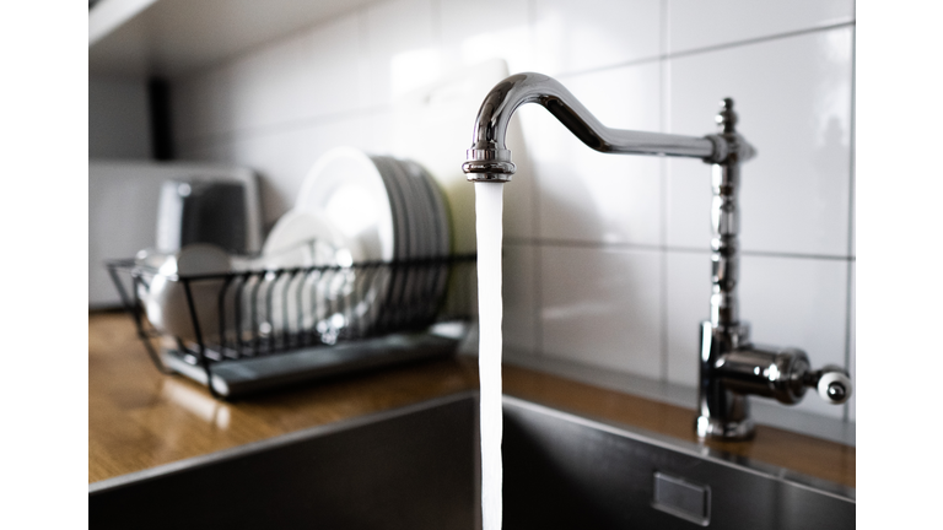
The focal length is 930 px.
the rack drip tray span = 38.0 centimeters
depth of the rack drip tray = 119.0 centimeters
